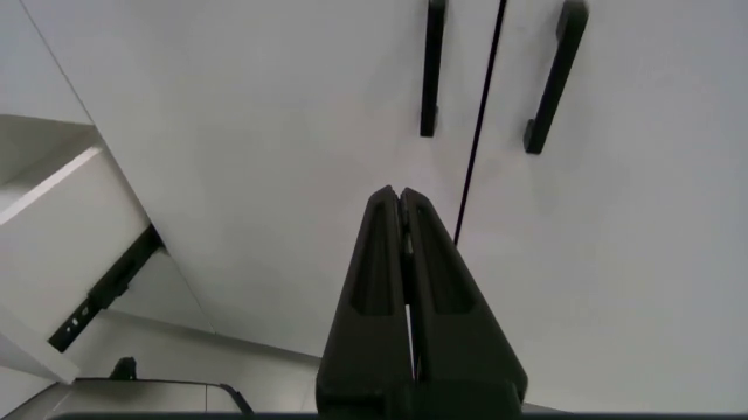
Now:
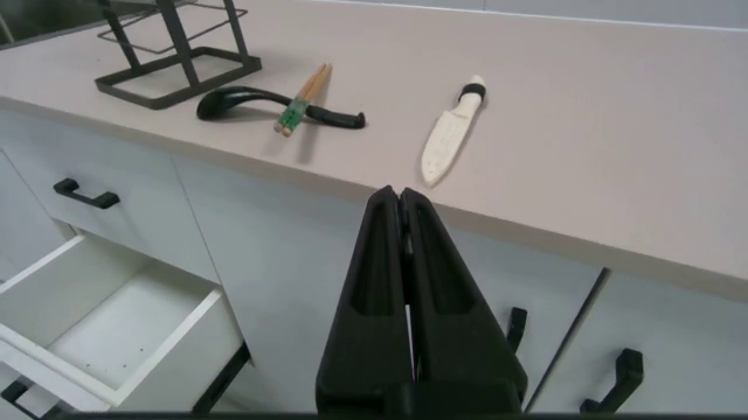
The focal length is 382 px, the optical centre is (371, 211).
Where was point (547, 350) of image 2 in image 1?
[478, 59]
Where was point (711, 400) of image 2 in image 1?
[660, 63]
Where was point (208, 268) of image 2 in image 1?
[71, 101]
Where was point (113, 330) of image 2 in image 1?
out of view
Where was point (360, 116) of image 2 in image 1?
out of view
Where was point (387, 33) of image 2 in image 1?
out of view
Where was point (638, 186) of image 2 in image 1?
out of view
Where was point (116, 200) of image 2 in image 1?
out of view
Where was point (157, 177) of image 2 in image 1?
out of view
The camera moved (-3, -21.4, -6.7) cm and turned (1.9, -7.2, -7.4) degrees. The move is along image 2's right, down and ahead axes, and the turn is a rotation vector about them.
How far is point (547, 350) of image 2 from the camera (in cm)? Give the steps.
Match in image 1: (478, 59)
Lens distortion: small
With the camera's turn undone = (478, 59) rotated by (-1.9, 7.2, 7.4) degrees = (549, 85)
Disparity in y = 85 - 350 = -265 px
Pixels from centre = 85 - 211 = -126 px
Depth = (focal length · move down - pixels from centre · move ahead) / disparity = (382 · (-21.4) - (-126) · (-6.7)) / (-265) = (-8174.8 - 844.2) / (-265) = -9019 / (-265) = 34.0 cm
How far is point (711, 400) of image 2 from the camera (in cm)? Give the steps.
Match in image 1: (660, 63)
Lens distortion: small
With the camera's turn undone = (660, 63) rotated by (-1.9, 7.2, 7.4) degrees = (758, 107)
Disparity in y = 107 - 400 = -293 px
Pixels from centre = 107 - 211 = -104 px
Depth = (focal length · move down - pixels from centre · move ahead) / disparity = (382 · (-21.4) - (-104) · (-6.7)) / (-293) = (-8174.8 - 696.8) / (-293) = -8871.6 / (-293) = 30.3 cm
